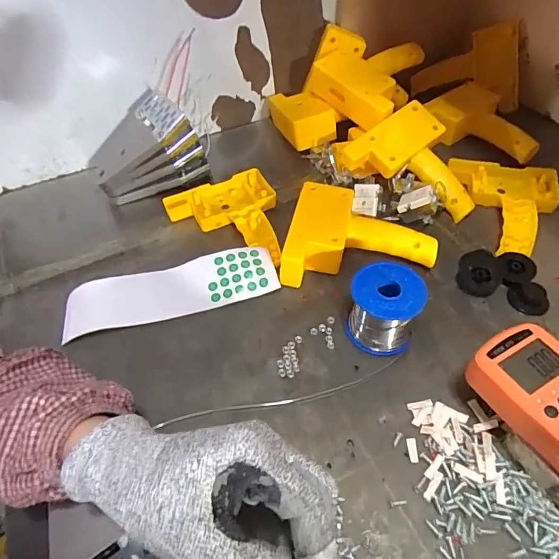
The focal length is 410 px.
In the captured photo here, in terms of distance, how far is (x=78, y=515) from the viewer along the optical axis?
28.8 centimetres

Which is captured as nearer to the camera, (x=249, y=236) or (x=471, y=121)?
(x=249, y=236)

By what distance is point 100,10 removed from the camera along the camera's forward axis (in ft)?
1.538

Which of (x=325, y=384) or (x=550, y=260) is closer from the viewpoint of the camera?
(x=325, y=384)

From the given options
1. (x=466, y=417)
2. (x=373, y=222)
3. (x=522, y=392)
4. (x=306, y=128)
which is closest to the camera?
(x=522, y=392)

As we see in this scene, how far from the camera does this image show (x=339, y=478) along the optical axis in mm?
320

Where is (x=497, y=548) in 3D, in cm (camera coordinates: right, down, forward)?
(14.9, 18.5, 28.3)

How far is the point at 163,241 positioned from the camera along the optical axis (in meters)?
0.480

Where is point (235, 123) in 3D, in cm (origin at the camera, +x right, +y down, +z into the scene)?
(-6.8, -24.4, 64.4)

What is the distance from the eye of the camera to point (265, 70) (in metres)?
0.602

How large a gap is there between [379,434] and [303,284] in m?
0.169

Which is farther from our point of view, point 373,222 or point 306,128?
point 306,128

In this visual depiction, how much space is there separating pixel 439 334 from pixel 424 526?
0.554 feet

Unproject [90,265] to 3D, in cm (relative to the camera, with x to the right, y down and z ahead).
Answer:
(-21.5, -1.6, 46.8)

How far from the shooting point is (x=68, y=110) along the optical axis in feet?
1.747

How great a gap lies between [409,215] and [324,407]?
0.247m

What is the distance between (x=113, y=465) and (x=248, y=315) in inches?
8.28

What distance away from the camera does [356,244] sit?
1.471 feet

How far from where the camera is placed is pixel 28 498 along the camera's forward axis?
0.848ft

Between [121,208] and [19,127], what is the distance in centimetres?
15.9

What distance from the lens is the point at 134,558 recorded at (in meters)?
0.269

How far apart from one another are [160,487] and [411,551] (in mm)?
189

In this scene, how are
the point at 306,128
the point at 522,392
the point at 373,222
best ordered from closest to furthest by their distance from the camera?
the point at 522,392 → the point at 373,222 → the point at 306,128
